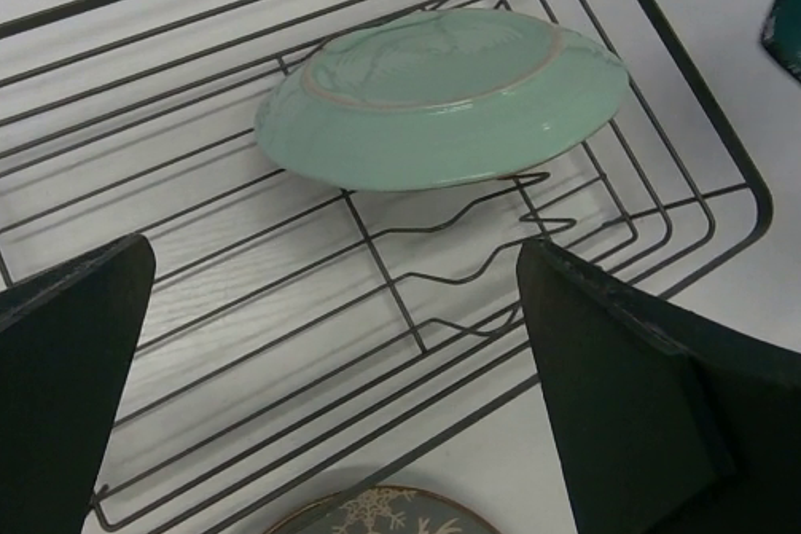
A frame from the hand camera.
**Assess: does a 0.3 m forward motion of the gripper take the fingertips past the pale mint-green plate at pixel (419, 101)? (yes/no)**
yes

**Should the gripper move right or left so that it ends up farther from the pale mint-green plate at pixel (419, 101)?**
left

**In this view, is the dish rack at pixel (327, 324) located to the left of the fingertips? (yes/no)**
yes

